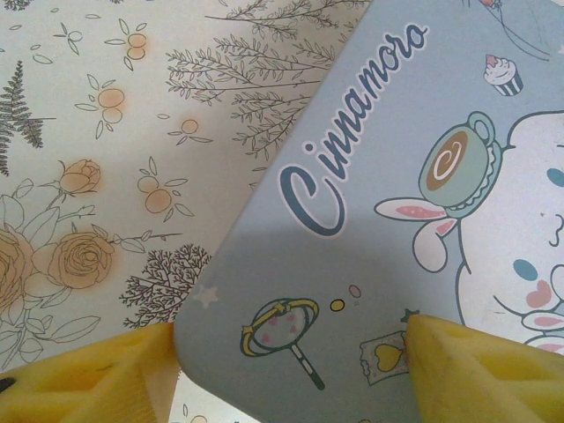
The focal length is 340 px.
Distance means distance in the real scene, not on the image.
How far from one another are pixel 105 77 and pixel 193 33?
0.054 meters

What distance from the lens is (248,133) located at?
18.2cm

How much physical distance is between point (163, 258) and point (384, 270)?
0.107 metres

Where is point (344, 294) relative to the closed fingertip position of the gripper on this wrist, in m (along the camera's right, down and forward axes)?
(0.014, -0.012, 0.000)

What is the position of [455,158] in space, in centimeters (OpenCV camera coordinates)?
(5.5, -1.7, 10.9)

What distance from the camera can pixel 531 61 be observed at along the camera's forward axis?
4.78 inches

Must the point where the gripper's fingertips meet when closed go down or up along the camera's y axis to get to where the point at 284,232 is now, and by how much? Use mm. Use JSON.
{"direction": "up", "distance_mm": 29}

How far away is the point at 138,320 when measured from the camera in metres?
0.154

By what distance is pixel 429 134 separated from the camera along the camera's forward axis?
10.9 cm

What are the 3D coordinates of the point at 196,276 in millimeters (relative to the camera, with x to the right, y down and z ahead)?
(-42, 30, 162)

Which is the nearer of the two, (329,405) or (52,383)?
(52,383)

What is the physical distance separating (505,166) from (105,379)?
0.414ft

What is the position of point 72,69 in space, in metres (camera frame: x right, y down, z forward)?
(-0.111, -0.075, 0.178)

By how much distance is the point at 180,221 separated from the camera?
16.7 cm

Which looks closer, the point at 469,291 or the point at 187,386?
the point at 469,291

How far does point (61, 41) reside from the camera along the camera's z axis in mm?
181

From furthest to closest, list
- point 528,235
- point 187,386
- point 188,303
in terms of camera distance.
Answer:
point 187,386, point 528,235, point 188,303

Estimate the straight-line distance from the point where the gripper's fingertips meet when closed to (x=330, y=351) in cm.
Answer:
1.1

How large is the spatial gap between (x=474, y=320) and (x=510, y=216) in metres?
0.036

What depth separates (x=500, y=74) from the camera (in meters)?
0.118

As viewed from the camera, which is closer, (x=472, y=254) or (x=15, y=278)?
(x=472, y=254)

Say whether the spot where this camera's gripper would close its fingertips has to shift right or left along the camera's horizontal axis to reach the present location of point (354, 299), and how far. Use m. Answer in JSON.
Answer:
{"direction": "right", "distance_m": 0.017}

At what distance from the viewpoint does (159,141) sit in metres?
0.175

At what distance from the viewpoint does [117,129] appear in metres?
0.174

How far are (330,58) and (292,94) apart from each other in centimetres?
3.4

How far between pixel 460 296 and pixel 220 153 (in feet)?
0.417

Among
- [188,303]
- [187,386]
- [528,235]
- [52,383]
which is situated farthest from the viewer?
[187,386]
